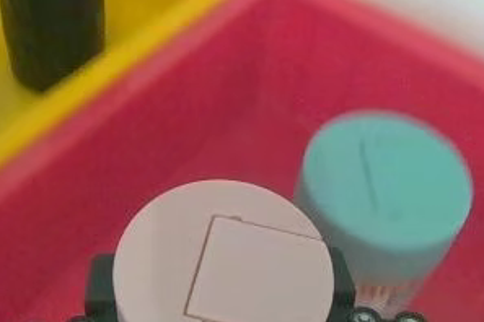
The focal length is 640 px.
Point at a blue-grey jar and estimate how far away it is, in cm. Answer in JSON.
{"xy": [385, 189], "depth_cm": 18.0}
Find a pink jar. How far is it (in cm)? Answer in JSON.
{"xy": [230, 256], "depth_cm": 15.1}
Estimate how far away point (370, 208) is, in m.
0.176
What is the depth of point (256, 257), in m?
0.151
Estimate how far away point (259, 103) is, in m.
0.308
